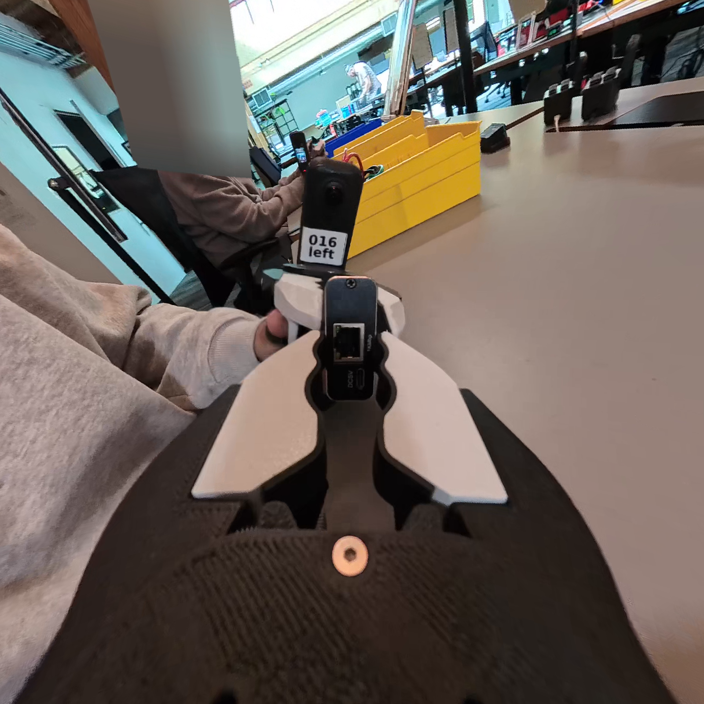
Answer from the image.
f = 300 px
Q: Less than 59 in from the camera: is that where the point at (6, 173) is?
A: no
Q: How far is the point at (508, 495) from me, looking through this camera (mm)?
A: 65 mm
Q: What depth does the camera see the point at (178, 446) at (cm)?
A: 7.4 cm
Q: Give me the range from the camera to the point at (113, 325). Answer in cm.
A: 31.2 cm
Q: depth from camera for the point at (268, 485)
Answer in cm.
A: 6.5 cm
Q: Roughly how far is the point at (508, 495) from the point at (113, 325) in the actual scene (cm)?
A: 38.4 cm
